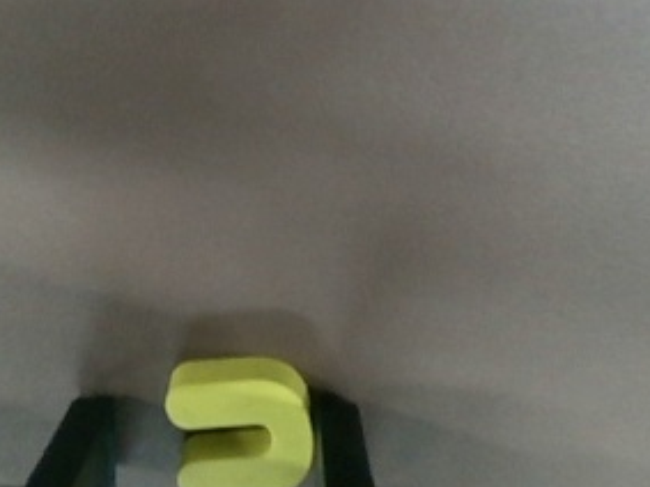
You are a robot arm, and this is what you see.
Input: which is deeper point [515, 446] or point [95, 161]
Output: Point [515, 446], by depth.
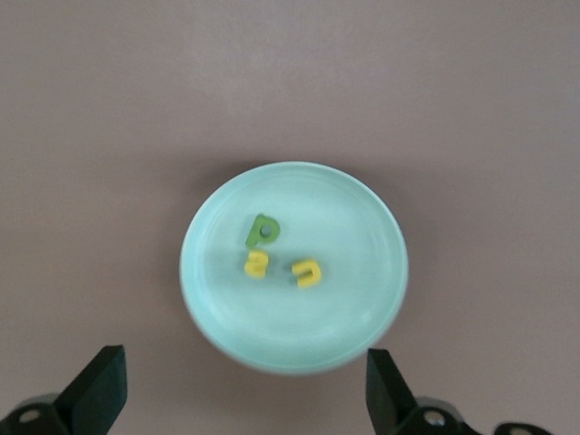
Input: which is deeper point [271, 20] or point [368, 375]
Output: Point [271, 20], by depth.
